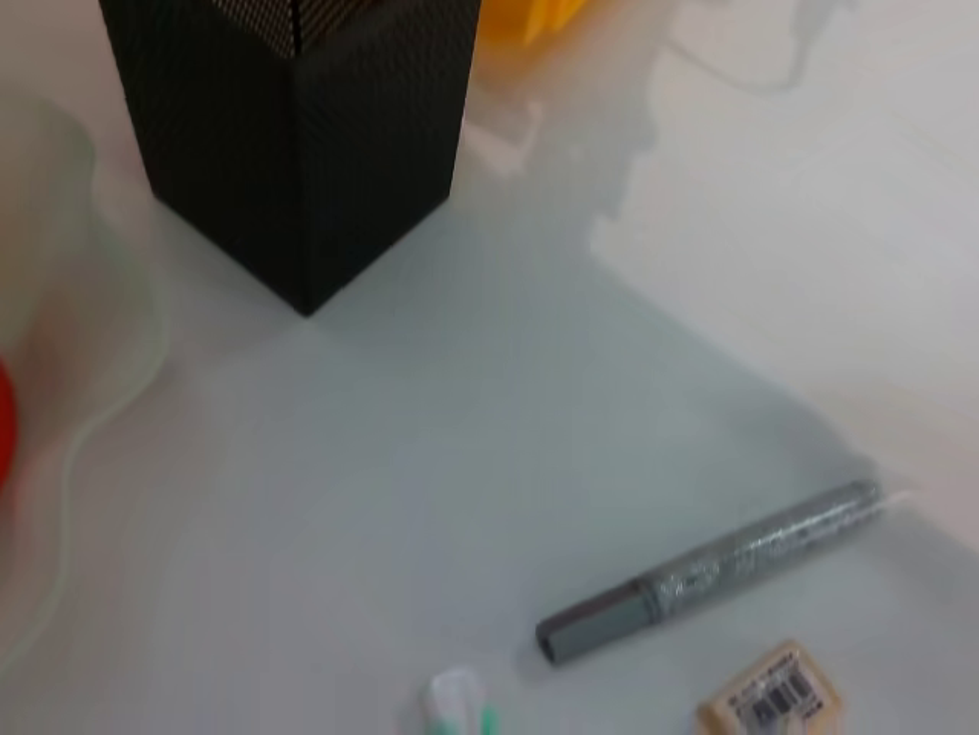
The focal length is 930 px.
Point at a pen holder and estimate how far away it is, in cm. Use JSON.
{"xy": [297, 123], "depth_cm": 21.7}
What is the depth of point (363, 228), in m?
0.28
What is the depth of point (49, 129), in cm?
25.6
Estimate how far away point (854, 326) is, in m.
0.32
